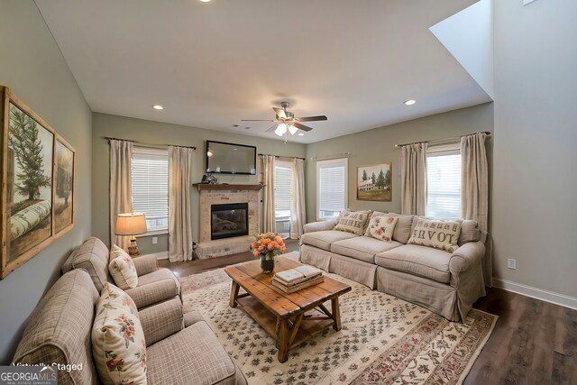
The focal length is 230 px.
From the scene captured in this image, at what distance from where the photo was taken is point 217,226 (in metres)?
5.00

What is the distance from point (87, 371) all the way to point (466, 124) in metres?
4.64

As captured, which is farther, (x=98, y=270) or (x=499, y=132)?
(x=499, y=132)

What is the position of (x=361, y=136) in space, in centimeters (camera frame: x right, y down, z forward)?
(156, -120, 503)

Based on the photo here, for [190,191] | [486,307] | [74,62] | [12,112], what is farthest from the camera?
[190,191]

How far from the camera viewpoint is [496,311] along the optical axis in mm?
2643

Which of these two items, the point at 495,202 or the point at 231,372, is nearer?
the point at 231,372

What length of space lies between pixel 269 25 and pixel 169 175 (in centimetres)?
352

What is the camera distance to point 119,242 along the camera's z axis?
12.9 feet

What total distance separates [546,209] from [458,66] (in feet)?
7.09

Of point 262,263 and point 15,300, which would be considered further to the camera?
point 262,263

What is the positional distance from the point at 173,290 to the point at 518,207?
4242 millimetres

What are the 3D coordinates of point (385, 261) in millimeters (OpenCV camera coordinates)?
(1272, 911, 3068)

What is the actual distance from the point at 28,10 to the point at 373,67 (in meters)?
2.59

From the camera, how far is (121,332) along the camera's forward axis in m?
1.08

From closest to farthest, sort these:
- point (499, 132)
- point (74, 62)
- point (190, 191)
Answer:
point (74, 62), point (499, 132), point (190, 191)

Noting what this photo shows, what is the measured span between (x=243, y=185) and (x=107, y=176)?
7.87 ft

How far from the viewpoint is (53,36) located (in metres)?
1.84

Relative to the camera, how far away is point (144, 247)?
4.26 m

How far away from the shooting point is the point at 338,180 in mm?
5566

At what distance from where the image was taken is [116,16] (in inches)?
65.4

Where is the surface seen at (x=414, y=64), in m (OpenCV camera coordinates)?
(1.23, -1.26, 2.29)

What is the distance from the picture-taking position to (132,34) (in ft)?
6.09
